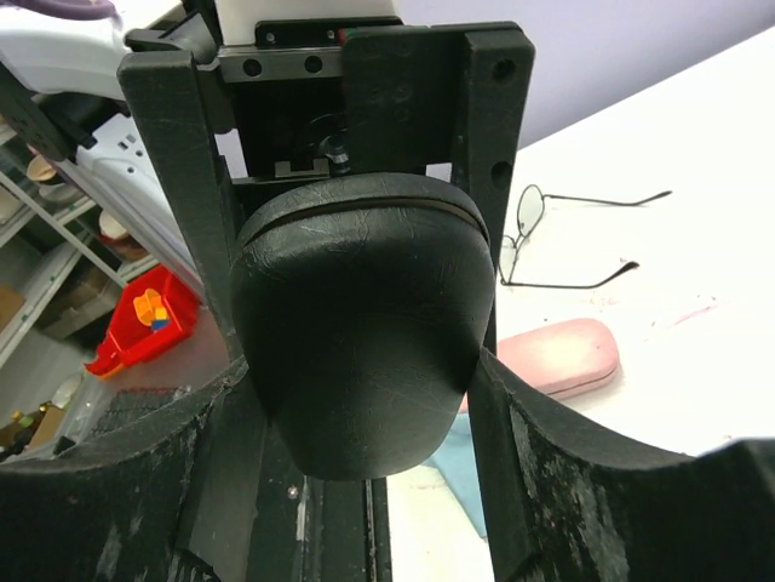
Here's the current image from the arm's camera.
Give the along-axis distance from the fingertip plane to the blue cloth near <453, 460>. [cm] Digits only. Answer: 7.0
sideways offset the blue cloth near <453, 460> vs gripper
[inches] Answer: 2.3 to the right
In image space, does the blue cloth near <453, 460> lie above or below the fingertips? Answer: below
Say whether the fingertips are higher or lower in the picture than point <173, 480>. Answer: higher
